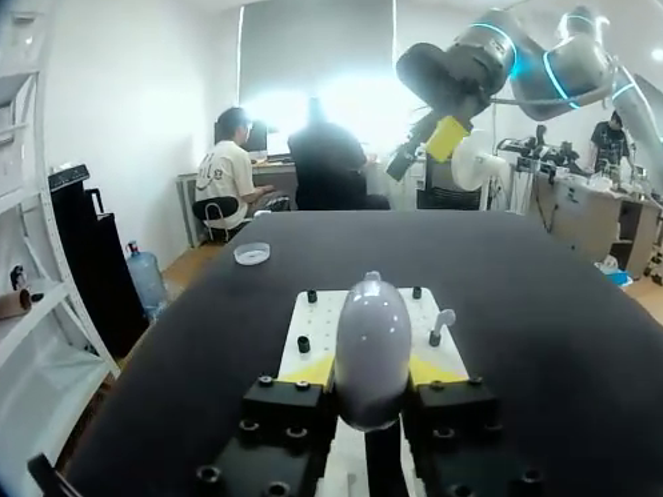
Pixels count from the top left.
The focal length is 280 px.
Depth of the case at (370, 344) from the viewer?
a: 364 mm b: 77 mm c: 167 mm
b
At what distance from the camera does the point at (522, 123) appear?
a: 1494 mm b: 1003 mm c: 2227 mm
c
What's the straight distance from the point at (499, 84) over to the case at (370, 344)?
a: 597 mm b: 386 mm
b
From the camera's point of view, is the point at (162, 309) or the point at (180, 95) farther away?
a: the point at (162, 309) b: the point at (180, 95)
b
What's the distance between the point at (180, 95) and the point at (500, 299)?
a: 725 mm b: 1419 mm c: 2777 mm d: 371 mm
c
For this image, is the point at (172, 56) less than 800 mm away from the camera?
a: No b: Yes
a
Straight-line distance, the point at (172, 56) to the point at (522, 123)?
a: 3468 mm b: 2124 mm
a
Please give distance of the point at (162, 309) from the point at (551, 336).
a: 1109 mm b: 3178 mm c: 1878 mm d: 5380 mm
c
